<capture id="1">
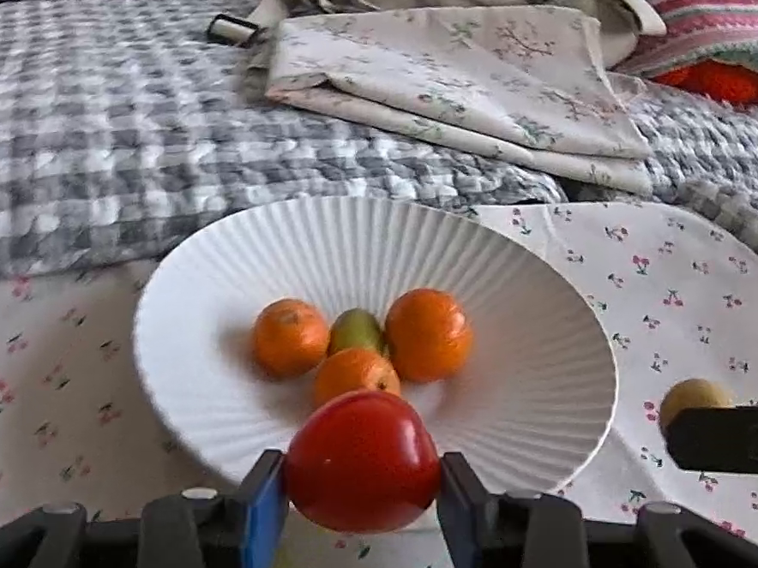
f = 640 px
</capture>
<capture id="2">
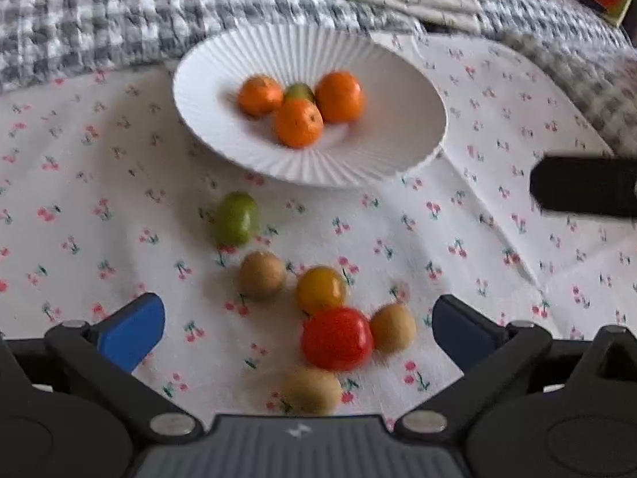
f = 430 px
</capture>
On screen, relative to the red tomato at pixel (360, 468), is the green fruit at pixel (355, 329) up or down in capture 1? up
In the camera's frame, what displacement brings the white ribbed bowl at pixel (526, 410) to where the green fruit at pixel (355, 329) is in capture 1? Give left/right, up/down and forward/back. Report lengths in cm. left by 7.5, then up by 3.5, then forward by 1.9
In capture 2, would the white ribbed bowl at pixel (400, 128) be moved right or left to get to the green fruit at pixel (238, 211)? left
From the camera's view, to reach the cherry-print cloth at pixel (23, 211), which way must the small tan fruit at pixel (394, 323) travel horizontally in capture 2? left
